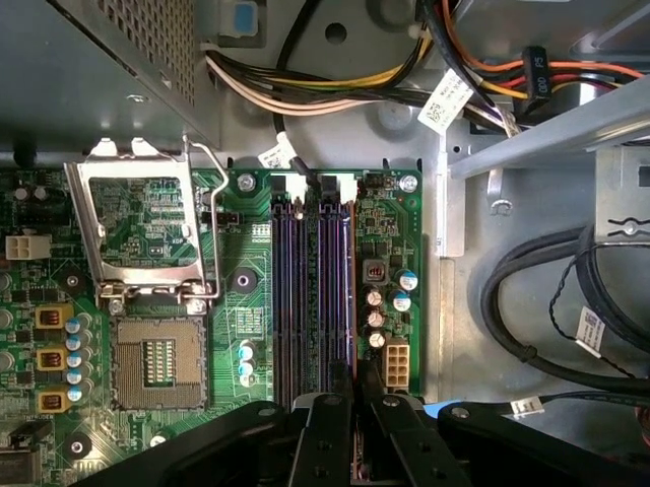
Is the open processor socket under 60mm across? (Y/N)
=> Y
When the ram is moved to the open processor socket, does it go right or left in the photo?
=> left
